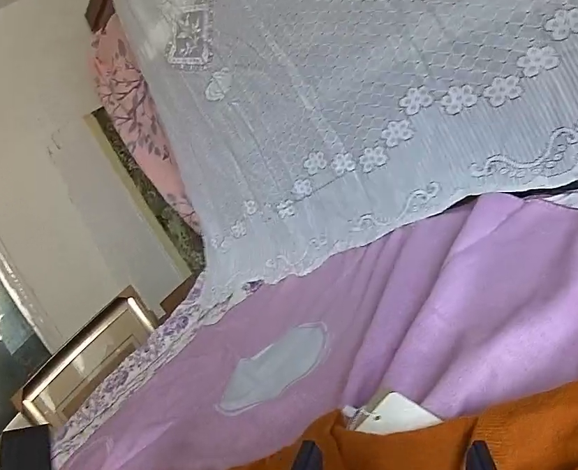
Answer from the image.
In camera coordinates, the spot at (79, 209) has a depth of 156 cm.
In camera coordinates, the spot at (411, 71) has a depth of 55 cm.
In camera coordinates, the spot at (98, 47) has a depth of 147 cm.
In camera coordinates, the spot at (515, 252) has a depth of 38 cm.
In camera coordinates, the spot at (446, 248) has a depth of 46 cm.
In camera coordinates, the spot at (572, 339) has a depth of 25 cm.
